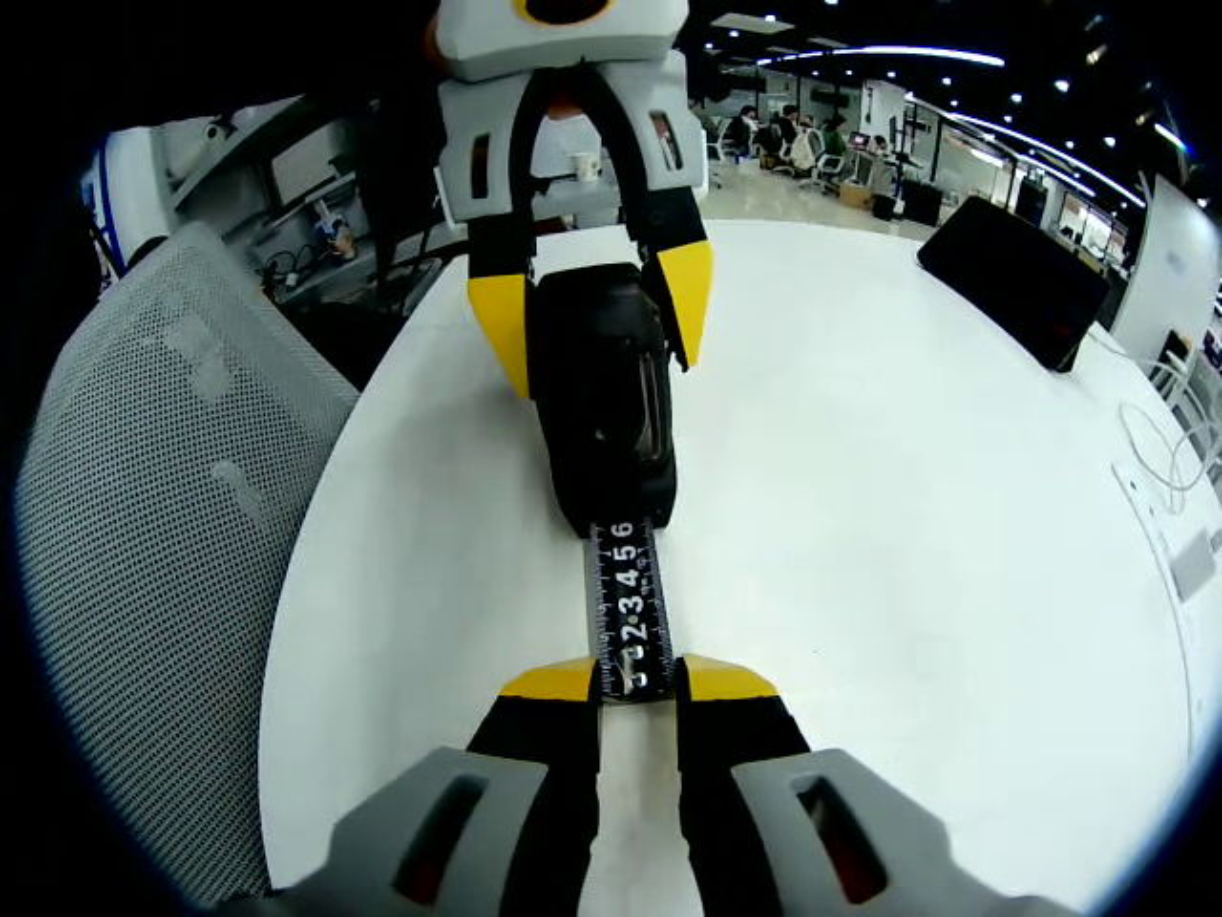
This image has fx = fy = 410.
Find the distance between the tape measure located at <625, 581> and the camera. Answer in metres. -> Around 0.134 metres.
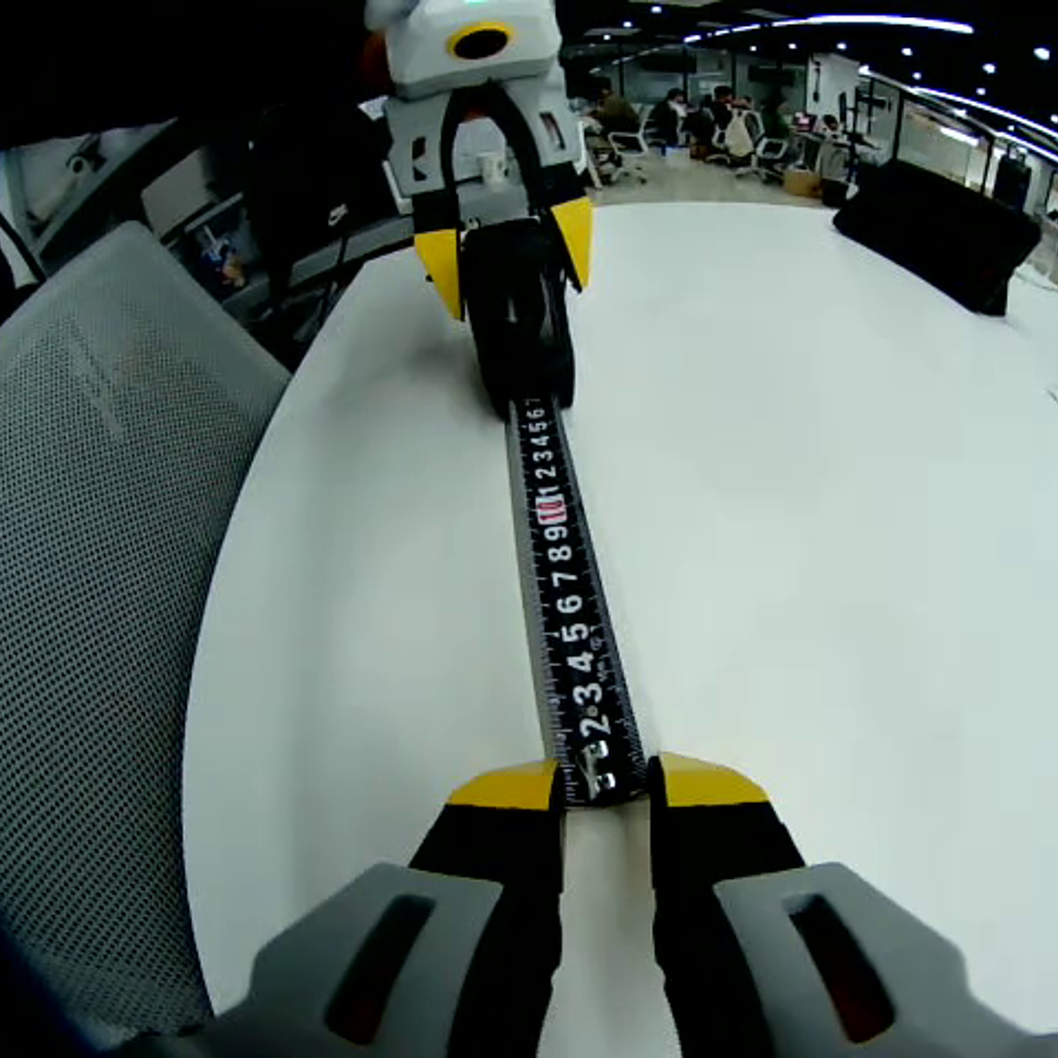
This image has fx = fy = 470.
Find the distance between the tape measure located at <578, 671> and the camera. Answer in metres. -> Around 0.135 metres.
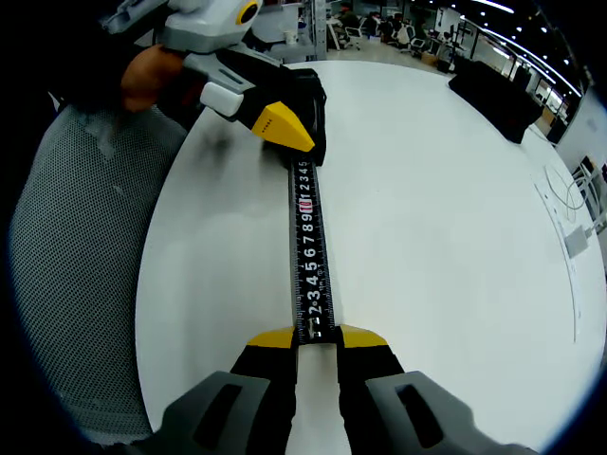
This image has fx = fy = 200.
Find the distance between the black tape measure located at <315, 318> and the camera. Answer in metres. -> Around 0.116 metres.
